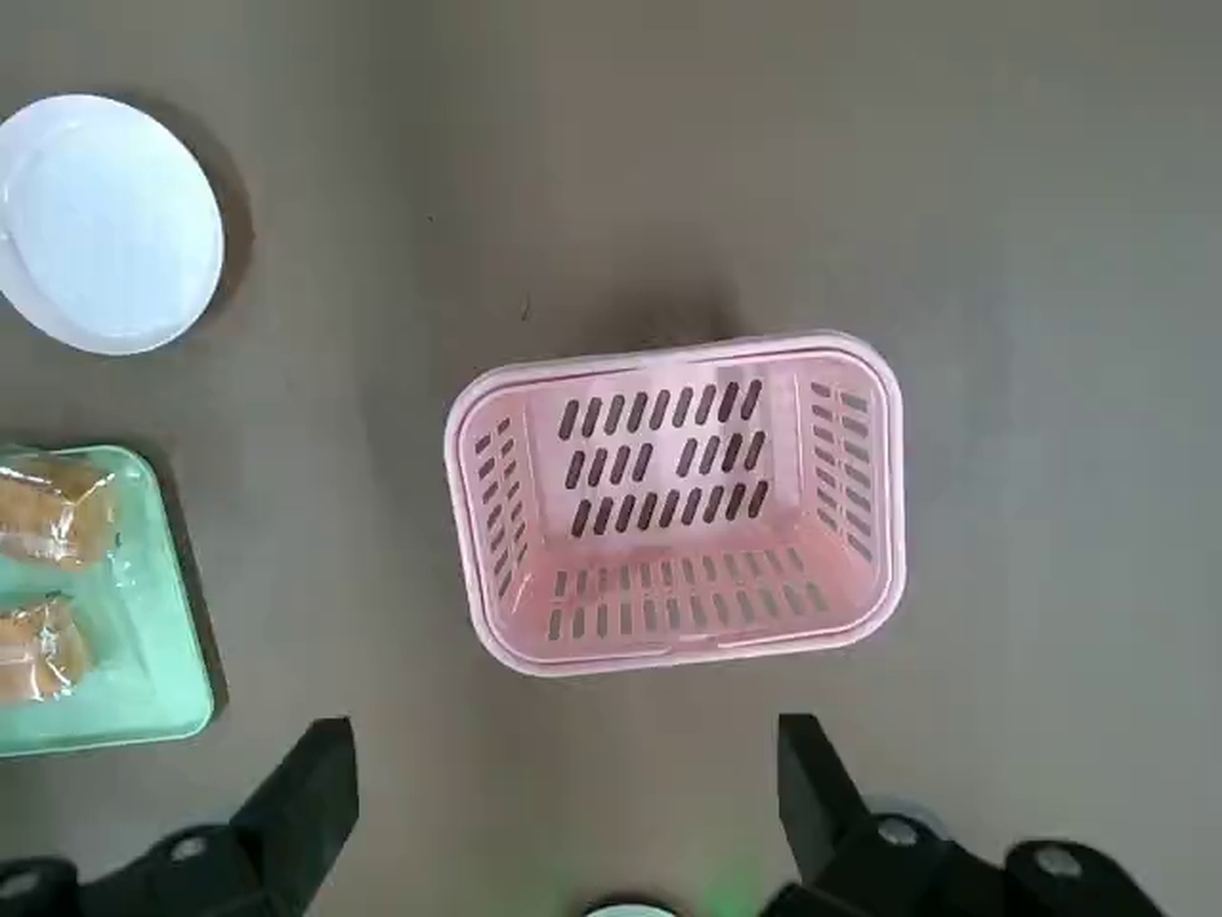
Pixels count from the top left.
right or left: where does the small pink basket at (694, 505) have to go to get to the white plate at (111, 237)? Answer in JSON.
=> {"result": "left"}
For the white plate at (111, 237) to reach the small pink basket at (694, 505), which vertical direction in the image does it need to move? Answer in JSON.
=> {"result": "down"}
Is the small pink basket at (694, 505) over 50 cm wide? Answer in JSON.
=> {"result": false}
